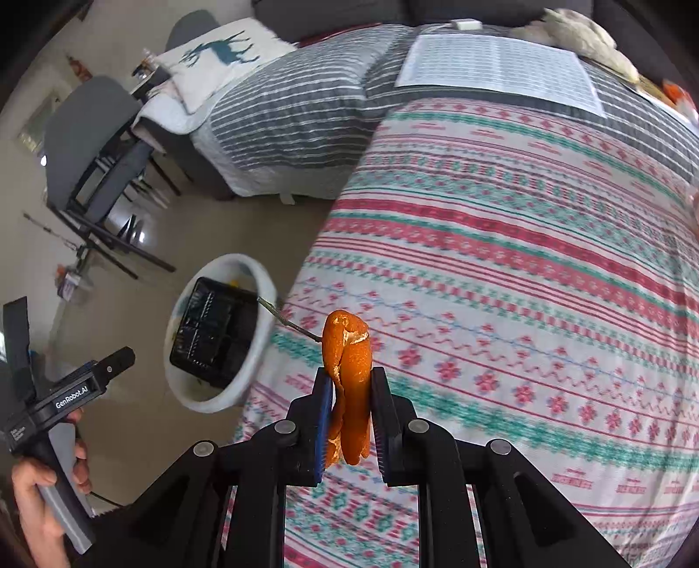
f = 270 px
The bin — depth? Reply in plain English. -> 9 inches, roughly.
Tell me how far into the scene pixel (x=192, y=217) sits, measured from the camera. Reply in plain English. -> 38 inches or so.
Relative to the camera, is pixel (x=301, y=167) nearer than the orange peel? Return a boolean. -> False
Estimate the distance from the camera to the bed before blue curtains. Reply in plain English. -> I'd need a view that shows the bed before blue curtains, and this one doesn't.
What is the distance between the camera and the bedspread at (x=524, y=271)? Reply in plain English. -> Estimated at 7 inches.
